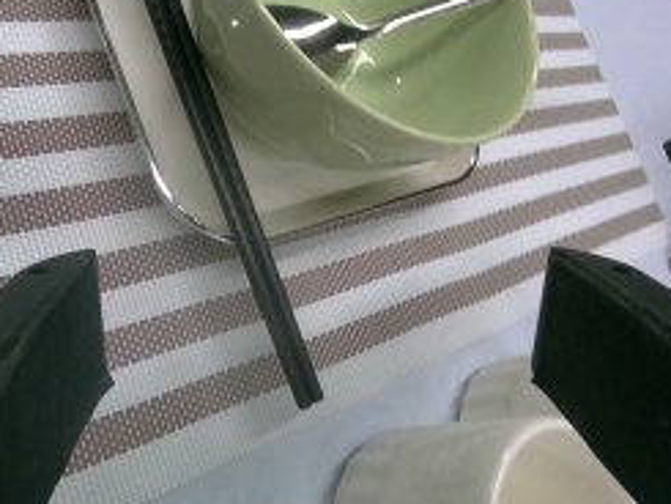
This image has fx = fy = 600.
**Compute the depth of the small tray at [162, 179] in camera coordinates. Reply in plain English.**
The small tray at [162, 179] sits 17.3cm from the camera.

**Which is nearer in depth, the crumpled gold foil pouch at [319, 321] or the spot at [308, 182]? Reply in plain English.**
No crumpled gold foil pouch in view, so I can't say.

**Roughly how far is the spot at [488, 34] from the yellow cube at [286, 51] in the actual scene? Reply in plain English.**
I can't answer that: there isn't a yellow cube in the photo.

